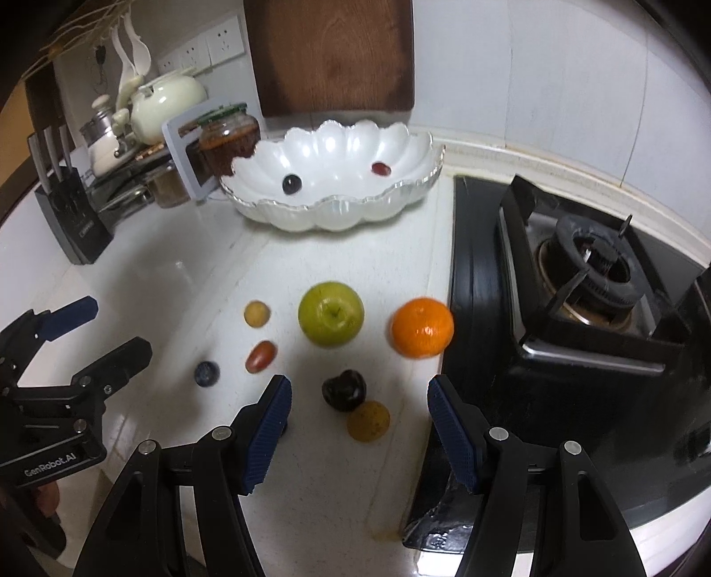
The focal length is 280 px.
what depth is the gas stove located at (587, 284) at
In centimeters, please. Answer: About 17.0 centimeters
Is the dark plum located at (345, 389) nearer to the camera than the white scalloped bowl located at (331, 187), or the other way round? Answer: The dark plum
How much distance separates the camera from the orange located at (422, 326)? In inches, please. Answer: About 7.0 inches
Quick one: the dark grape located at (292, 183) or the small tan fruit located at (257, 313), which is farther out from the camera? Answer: The dark grape
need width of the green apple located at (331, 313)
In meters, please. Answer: About 0.046 meters
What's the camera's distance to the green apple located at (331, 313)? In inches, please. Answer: About 7.2 inches
